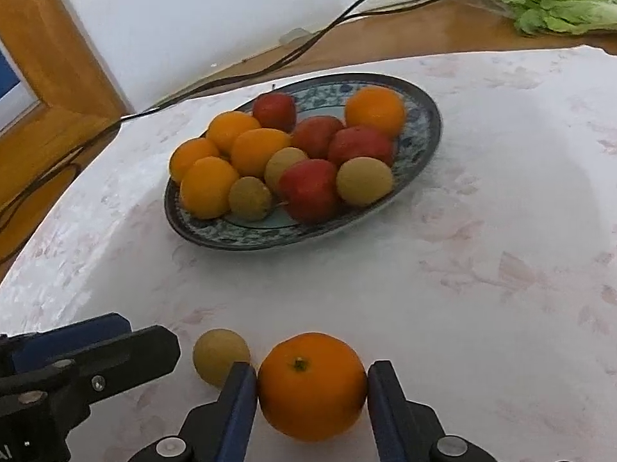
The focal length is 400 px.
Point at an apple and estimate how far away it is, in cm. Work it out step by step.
Pixel: (307, 183)
Endpoints: (305, 161), (312, 223)
Span in the image = √((312 - 305)² + (223 - 161)²) = 62 px
Physical span ≈ 2.9 cm
Depth = focal length · physical span / span in the image = 400 · 2.9 / 62 = 18.7 cm
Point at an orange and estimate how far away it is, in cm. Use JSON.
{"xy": [311, 382], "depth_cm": 11.0}
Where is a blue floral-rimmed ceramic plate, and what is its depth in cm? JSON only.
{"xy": [318, 96], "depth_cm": 27.6}
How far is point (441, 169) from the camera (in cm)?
20.1
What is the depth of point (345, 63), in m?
0.345
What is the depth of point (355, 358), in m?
0.119
